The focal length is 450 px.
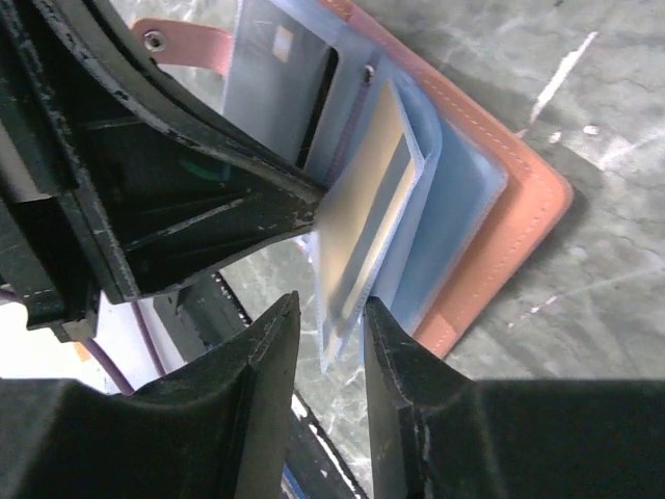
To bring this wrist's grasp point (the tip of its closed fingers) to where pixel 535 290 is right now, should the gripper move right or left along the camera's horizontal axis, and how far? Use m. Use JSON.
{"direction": "right", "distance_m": 0.061}

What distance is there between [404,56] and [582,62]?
0.184 feet

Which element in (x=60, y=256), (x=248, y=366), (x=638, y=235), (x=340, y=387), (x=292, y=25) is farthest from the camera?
(x=340, y=387)

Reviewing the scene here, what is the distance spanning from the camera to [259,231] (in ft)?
0.56

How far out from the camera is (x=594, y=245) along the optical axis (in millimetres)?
115

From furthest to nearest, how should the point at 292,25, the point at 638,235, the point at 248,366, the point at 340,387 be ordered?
the point at 340,387
the point at 292,25
the point at 638,235
the point at 248,366

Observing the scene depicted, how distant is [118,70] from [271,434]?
0.09 m

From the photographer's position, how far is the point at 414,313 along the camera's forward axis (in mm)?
157

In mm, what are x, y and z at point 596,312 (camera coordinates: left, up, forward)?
(-72, -17, 119)

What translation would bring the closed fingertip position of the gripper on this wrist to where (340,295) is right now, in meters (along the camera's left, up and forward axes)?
(-0.004, 0.002, 0.009)

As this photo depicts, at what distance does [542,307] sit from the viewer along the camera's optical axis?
13.1 centimetres

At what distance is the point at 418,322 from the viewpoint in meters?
0.16

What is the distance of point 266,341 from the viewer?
0.10 m

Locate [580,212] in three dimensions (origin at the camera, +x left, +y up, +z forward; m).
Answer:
(-0.065, 0.010, 0.116)

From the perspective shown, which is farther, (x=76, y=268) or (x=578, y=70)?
(x=76, y=268)

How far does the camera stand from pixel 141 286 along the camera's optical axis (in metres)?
0.15

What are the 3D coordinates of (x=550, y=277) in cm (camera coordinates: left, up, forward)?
(-6.3, -0.8, 12.7)

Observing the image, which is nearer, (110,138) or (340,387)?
(110,138)

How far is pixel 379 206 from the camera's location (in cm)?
13.9

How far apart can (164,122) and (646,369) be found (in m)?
0.14

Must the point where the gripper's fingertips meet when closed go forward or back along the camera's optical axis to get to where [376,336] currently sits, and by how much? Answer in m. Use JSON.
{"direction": "back", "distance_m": 0.047}

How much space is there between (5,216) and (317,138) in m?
0.10

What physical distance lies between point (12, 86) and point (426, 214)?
11.2 cm

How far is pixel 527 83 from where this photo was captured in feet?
0.39

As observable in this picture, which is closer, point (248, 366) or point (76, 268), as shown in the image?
point (248, 366)

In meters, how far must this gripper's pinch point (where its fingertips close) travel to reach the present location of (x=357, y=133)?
0.06

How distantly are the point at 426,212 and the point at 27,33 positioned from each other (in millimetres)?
112
